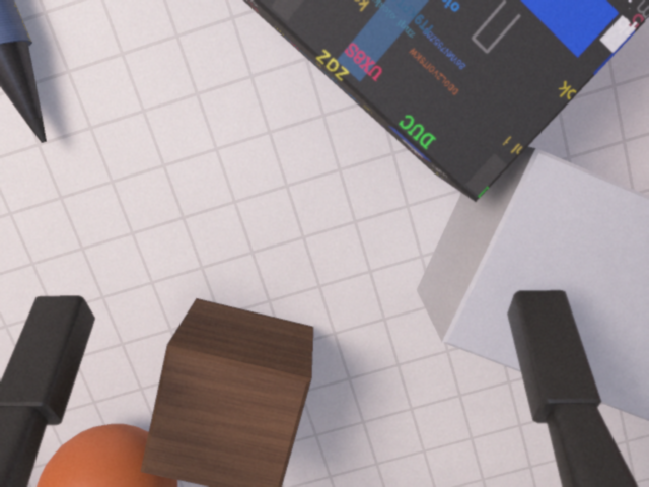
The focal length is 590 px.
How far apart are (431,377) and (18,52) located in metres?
0.150

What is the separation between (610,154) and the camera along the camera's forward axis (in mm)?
169

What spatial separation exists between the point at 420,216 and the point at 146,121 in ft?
0.274

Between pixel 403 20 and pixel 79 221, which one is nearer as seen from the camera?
pixel 403 20

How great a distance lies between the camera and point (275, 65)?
0.162 meters

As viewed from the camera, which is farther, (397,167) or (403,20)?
(397,167)

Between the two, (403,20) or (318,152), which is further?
(318,152)

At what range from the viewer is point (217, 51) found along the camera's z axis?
162 millimetres

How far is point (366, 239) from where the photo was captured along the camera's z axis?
175 millimetres

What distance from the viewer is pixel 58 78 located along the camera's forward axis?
16.3 cm

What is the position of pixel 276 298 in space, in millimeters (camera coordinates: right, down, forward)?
(-15, 17, 179)

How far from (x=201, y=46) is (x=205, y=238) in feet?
0.179

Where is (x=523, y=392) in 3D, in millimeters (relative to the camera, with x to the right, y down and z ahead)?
(64, 47, 187)

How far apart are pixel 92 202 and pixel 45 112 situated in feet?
0.092

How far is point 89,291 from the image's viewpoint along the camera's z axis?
17.8cm

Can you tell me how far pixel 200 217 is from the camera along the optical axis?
0.173 metres

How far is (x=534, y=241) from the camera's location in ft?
0.436
